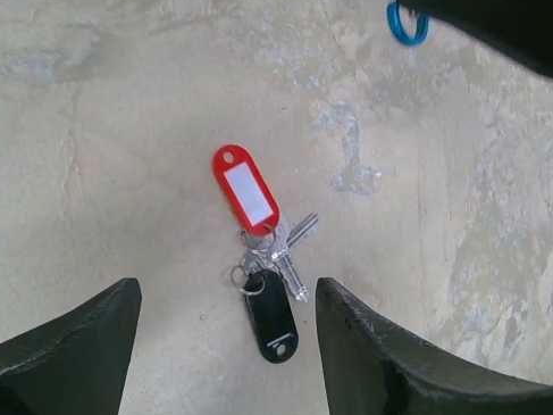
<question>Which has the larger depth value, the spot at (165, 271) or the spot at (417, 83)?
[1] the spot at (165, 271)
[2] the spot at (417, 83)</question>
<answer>2</answer>
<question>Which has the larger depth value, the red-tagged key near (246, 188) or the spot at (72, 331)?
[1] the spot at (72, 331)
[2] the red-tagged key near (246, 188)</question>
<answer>2</answer>
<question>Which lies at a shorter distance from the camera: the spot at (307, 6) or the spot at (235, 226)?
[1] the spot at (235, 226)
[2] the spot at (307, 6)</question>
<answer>1</answer>
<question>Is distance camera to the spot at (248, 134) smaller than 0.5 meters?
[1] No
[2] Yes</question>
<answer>2</answer>
